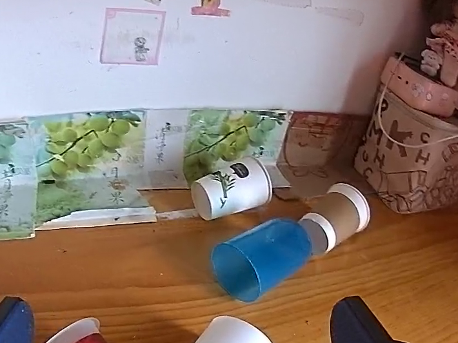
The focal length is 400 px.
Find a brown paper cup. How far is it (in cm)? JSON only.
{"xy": [338, 216], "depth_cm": 45.3}
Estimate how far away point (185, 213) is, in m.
0.513
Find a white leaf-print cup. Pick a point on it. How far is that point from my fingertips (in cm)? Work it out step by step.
Where the fingertips would meet: at (177, 295), depth ≈ 13.1 cm
White leaf-print cup: at (232, 188), depth ≈ 48.0 cm
Ahead = object depth − fingertip depth = 48.0 − 13.1 = 34.9 cm
Right of the fingertips ≈ 6.6 cm
Down from the fingertips ≈ -3.8 cm
Total distance = √(ahead² + right² + down²) = √(34.9² + 6.6² + (-3.8)²) = 35.7 cm
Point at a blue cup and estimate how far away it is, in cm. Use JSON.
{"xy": [261, 259], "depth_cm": 38.2}
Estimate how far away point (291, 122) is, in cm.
57.6
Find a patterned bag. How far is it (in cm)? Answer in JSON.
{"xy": [422, 161], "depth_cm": 50.3}
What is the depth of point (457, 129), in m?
0.470
